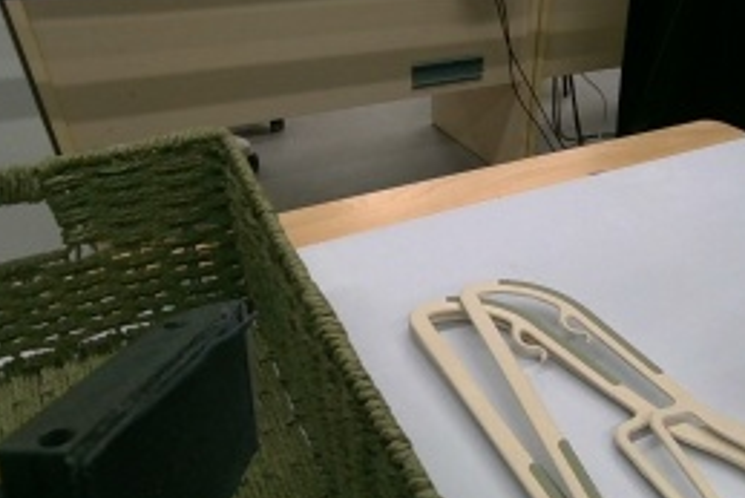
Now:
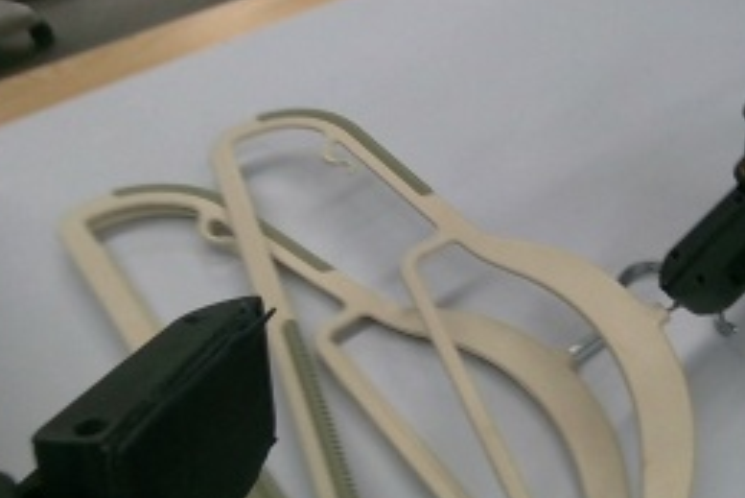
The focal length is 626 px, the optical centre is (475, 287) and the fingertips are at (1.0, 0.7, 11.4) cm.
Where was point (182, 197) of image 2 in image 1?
[498, 310]
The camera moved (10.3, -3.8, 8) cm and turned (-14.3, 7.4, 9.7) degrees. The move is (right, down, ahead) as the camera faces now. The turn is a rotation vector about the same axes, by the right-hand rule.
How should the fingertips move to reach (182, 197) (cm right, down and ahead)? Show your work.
Same point in image 1: (498, 310)
Lens distortion: small
Corrected for the turn = (498, 310) rotated by (14.3, -7.4, -9.7) degrees = (407, 155)
Parallax in x = 407 - 182 = 225 px
Pixels from centre = 407 - 475 = -68 px
Depth = (focal length * move right - pixels from centre * move ahead) / parallax = (626 * 10.3 - (-68) * 8) / 225 = (6447.8 - (-544)) / 225 = 6991.8 / 225 = 31.1 cm
Right of the camera = (x - centre x) * depth / focal length = (182 - 475) * 31.1 / 626 = -14.6 cm
Down from the camera = (y - centre y) * depth / focal length = (197 - 287) * 31.1 / 626 = -4.5 cm
From the fingertips = (right, down, depth) - fingertips = (-14.6, -4.5, 31.1) - (1.0, 0.7, 11.4) = (-15.6, -5.2, 19.7) cm
Between the fingers? no
